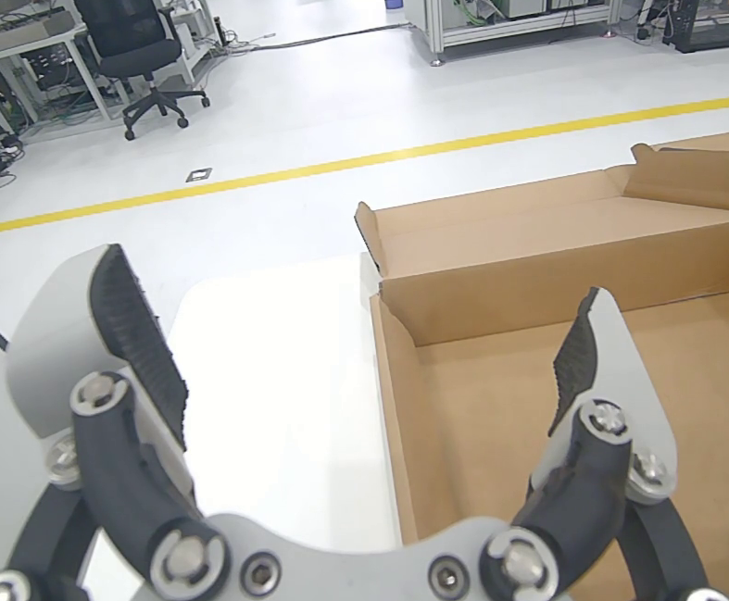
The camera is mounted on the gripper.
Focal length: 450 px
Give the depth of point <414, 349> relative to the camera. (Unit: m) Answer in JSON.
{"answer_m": 0.36}

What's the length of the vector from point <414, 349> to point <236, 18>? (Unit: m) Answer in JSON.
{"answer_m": 5.22}

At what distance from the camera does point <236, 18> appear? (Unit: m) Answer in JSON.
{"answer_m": 4.38}

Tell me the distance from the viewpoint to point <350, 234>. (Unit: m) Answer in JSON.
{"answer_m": 1.68}

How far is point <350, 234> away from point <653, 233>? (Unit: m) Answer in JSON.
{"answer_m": 1.38}

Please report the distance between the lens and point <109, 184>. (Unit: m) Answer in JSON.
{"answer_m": 2.32}

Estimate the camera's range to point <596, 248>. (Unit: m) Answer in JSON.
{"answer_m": 0.35}

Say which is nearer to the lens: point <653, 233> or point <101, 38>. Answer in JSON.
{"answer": "point <653, 233>"}

